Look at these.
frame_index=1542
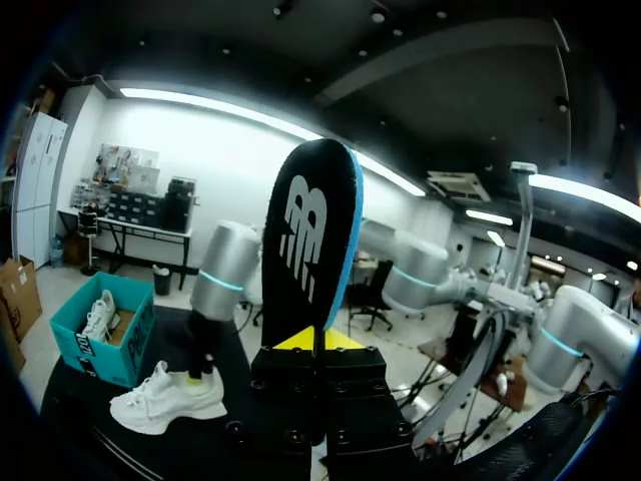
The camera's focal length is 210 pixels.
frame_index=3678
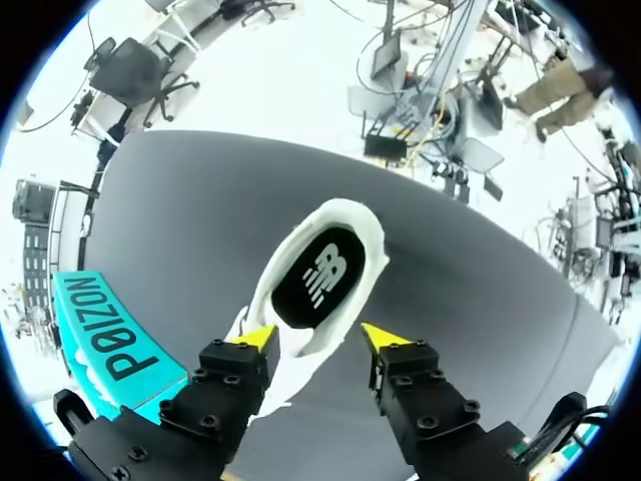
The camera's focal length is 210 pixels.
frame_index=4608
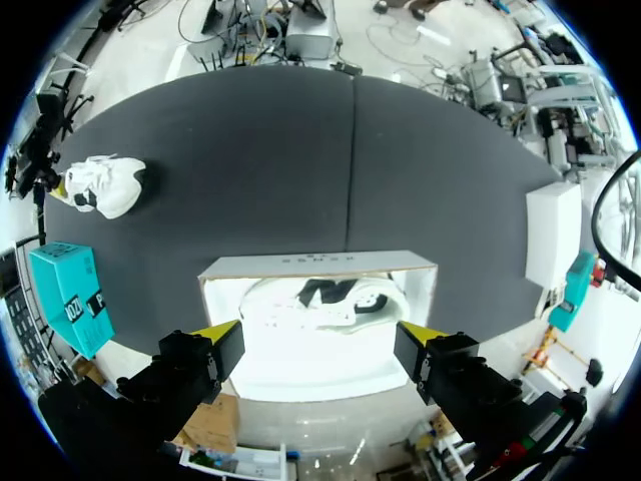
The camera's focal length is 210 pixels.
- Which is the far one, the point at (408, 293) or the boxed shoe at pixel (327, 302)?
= point at (408, 293)
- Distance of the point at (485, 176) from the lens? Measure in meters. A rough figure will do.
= 0.4
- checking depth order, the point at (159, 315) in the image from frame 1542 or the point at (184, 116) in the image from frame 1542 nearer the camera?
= point at (159, 315) in the image from frame 1542
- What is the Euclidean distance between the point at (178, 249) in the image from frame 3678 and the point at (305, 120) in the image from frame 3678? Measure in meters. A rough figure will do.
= 1.1
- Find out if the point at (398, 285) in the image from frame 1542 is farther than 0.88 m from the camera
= No.
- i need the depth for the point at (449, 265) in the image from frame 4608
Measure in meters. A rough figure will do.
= 0.4
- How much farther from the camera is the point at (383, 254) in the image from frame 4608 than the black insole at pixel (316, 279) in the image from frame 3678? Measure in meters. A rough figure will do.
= 0.2
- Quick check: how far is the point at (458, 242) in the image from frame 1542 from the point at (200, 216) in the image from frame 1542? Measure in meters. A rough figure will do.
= 6.7
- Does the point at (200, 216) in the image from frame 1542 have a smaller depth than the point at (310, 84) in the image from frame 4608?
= No.
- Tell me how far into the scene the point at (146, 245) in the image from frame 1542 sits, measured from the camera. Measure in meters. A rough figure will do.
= 2.3
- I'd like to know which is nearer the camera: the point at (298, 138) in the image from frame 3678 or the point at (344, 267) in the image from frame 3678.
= point at (344, 267) in the image from frame 3678
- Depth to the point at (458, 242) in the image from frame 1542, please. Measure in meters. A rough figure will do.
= 5.6
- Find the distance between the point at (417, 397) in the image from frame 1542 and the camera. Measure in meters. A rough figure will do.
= 1.4
